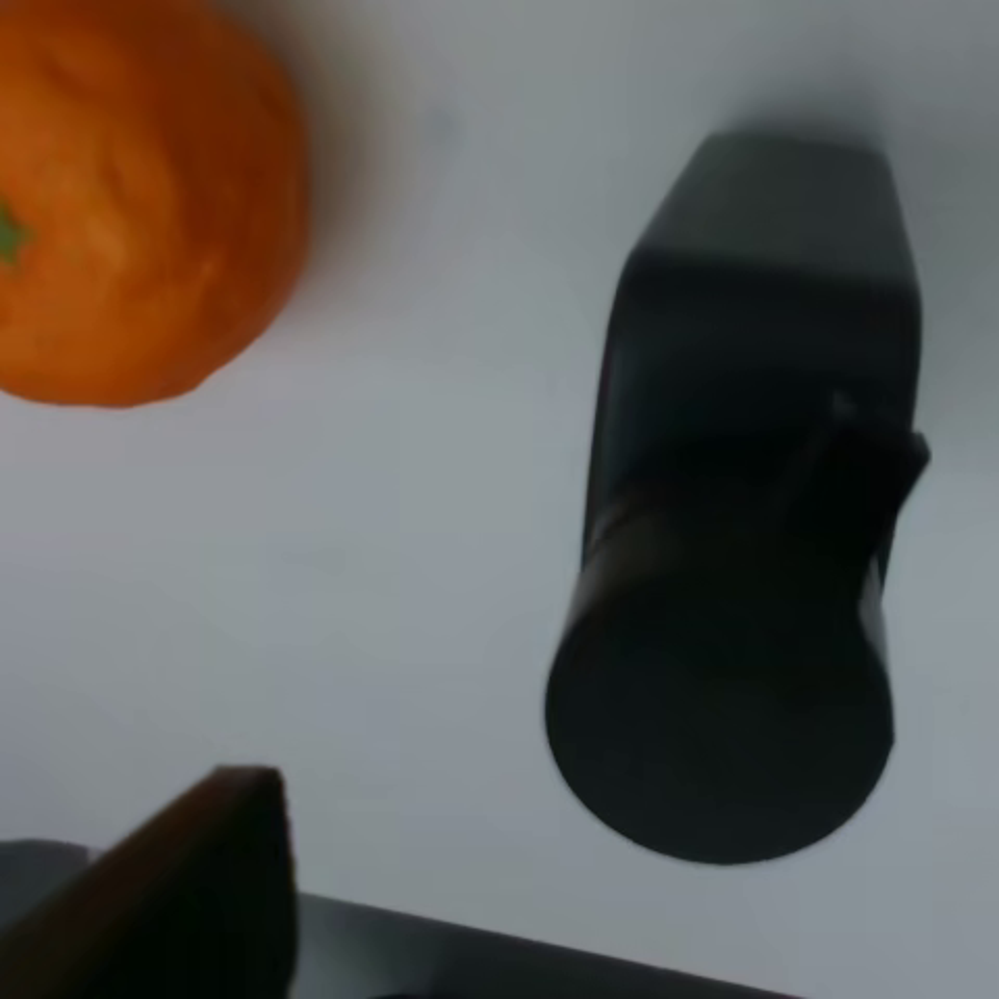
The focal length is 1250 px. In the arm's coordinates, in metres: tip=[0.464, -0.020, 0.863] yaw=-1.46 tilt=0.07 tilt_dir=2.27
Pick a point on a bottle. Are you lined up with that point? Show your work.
Bottle: at (739, 500)
Spot straight below the gripper: (710, 826)
Gap right in the image ≈ 0.002 m
Gap up in the image ≈ 0.028 m
Image right, in the arm's axes = (cos(yaw), sin(yaw)) = (cos(-1.46), sin(-1.46)) = (0.111, -0.994)
Image up, in the arm's axes = (-sin(yaw), cos(yaw)) = (0.994, 0.111)
Move = gap right × image right + gap up × image up = 0.002 × (0.111, -0.994) + 0.028 × (0.994, 0.111) = (0.028, 0.001) m
New position = tip + move = (0.464, -0.020) + (0.028, 0.001) = (0.492, -0.019) m
Length of the move = √(0.028² + 0.001²) = 0.028 m
Lined up (within 0.02 m)? 0.028 ≥ 0.02, so no
